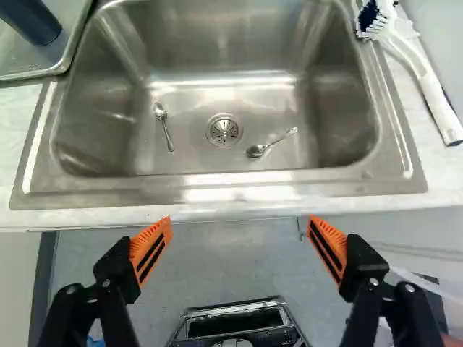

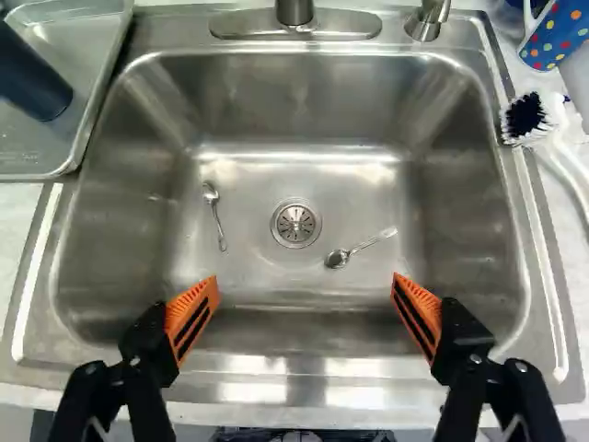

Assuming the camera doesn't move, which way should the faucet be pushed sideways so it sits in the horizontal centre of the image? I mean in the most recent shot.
Left.

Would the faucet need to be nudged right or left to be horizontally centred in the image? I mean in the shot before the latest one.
Right.

